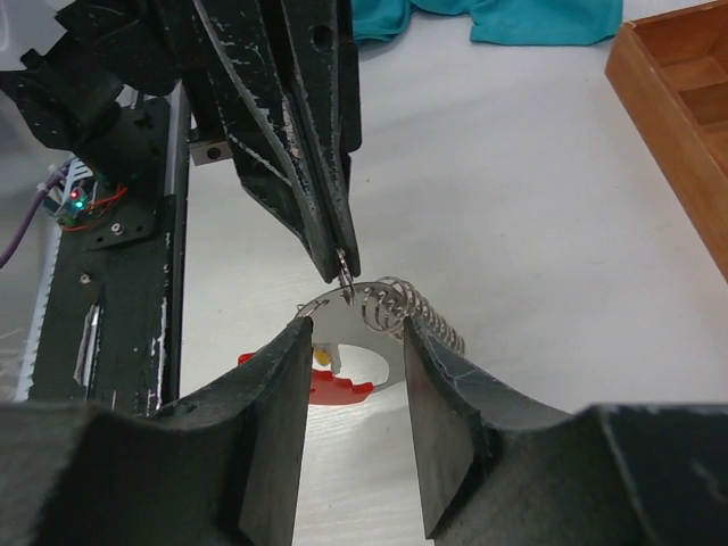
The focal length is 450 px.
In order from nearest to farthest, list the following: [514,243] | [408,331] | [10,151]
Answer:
1. [408,331]
2. [514,243]
3. [10,151]

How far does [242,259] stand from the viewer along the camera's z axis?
14.99 inches

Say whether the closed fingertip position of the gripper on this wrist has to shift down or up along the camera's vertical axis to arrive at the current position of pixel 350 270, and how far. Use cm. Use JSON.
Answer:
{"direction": "up", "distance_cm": 1.8}

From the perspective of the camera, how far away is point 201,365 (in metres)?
0.340

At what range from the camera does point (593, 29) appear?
0.423m

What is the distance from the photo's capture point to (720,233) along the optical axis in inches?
11.64

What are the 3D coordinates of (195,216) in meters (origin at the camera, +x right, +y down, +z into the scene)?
(-0.158, -0.054, 0.415)

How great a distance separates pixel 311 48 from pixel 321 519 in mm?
261

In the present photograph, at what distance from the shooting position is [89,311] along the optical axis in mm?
379

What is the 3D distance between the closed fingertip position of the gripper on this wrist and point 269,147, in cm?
7.7

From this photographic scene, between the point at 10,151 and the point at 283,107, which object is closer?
the point at 283,107

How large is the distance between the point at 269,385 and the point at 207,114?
14.8 centimetres

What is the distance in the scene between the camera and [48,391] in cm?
34.8

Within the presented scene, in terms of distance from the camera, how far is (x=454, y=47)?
46.2 cm

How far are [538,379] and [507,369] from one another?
0.066ft

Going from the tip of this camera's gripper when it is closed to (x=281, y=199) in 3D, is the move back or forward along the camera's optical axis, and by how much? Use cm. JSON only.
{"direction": "forward", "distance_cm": 3.2}

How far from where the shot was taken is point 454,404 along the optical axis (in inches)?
3.00

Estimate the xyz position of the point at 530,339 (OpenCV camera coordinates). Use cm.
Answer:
(11.4, 4.5, 30.3)

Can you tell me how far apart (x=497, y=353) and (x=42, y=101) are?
0.385 m

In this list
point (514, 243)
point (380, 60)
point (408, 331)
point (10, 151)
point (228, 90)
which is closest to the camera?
point (408, 331)

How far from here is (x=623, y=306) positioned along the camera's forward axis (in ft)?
0.993

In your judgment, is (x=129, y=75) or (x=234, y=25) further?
(x=129, y=75)

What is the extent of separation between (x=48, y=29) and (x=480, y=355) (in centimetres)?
38.4

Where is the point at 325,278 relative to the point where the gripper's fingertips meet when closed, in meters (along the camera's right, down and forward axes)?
(-0.011, -0.016, 0.003)

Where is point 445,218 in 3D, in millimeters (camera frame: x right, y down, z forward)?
(66, -45, 363)

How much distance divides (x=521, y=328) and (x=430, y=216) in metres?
0.117

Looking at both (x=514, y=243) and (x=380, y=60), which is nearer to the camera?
(x=514, y=243)
